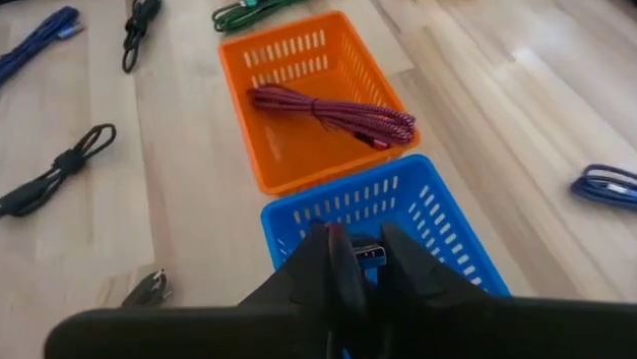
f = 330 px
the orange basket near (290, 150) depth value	0.288 metres
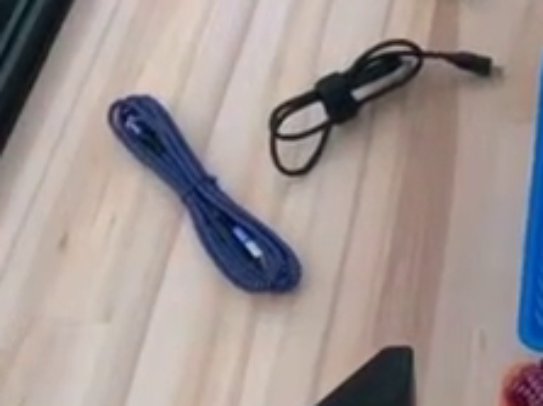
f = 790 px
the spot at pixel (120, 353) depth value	0.409 metres
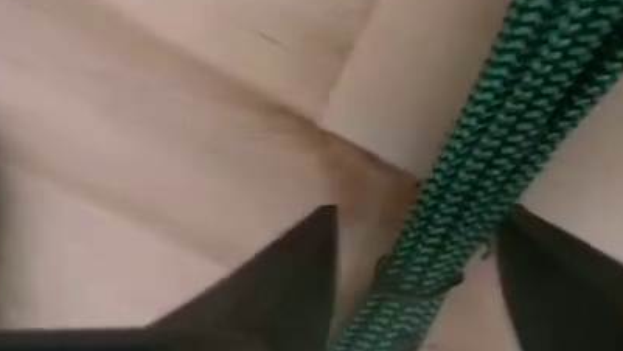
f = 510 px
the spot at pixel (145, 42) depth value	0.099 metres
